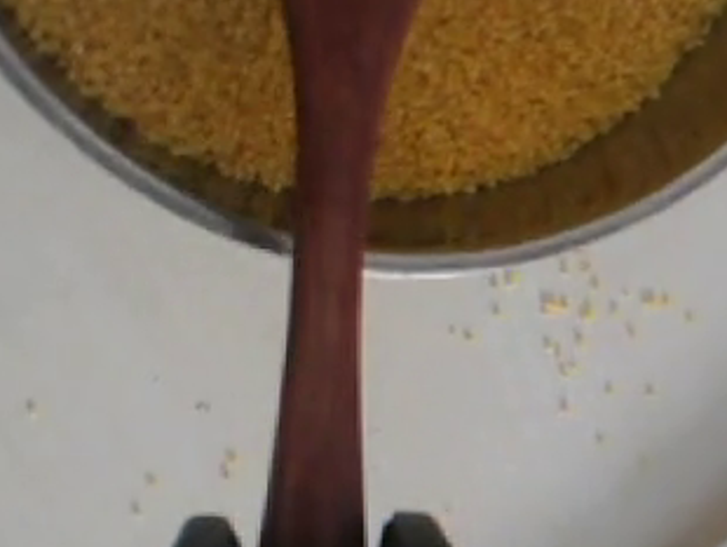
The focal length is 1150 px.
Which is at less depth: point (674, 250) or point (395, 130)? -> point (395, 130)
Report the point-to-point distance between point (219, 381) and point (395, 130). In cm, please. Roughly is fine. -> 7cm
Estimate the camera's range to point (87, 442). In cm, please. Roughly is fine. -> 20cm
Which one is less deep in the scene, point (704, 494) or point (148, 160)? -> point (148, 160)
